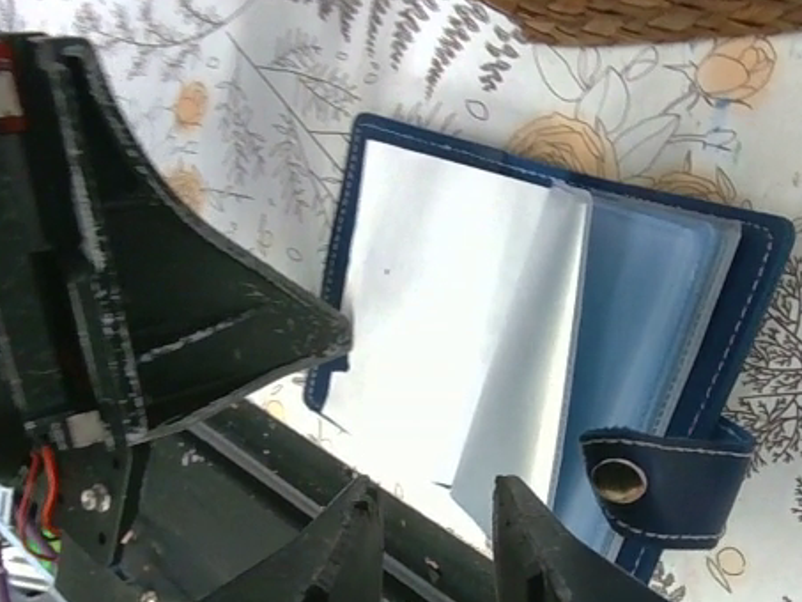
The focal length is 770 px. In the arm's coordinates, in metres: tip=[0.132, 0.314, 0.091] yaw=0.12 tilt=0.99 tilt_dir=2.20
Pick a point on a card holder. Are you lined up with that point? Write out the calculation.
Card holder: pixel (645, 484)
Where the gripper would land if it went straight down: (572, 462)
Gap right in the image ≈ 0.025 m
Gap up in the image ≈ -0.001 m
Image right, in the arm's axes = (cos(yaw), sin(yaw)) = (cos(0.12), sin(0.12)) = (0.993, 0.120)
Image up, in the arm's axes = (-sin(yaw), cos(yaw)) = (-0.120, 0.993)
Move = gap right × image right + gap up × image up = 0.025 × (0.993, 0.120) + (-0.001) × (-0.120, 0.993) = (0.025, 0.002) m
Target = tip + move = (0.132, 0.314) + (0.025, 0.002) = (0.157, 0.316) m
Length of the move = √(0.025² + 0.002²) = 0.025 m
Lined up (within 0.02 m)? 0.025 ≥ 0.02, so no
